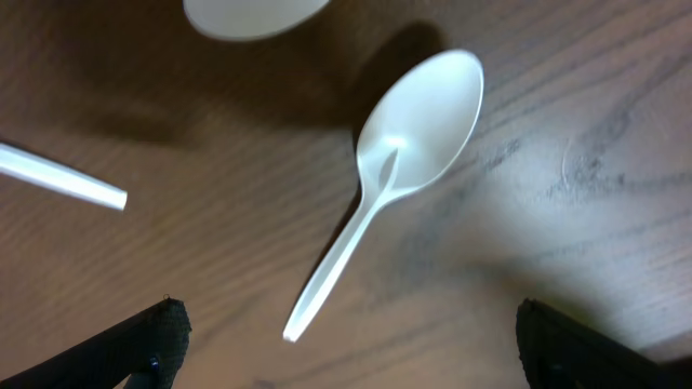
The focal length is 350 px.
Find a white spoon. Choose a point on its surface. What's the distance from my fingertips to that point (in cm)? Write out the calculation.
Where the fingertips would meet: at (344, 319), depth ≈ 9.5 cm
White spoon: at (227, 19), depth ≈ 12.2 cm
Forward = object depth − fingertip depth = 12.2 − 9.5 = 2.7 cm
Right of the fingertips ≈ -4.1 cm
Down from the fingertips ≈ -9.5 cm
Total distance = √(forward² + right² + down²) = √(2.7² + (-4.1)² + (-9.5)²) = 10.7 cm
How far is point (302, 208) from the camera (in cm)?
15.7
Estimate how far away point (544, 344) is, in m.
0.082
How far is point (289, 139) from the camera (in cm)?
14.3
